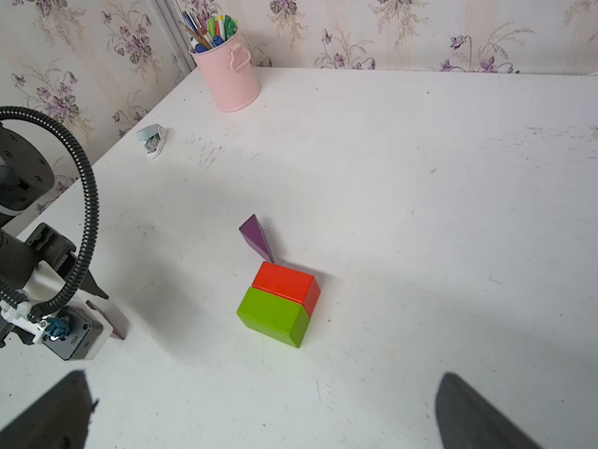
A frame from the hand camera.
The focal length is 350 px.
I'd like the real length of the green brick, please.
2.6 inches.
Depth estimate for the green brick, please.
12.9 inches.
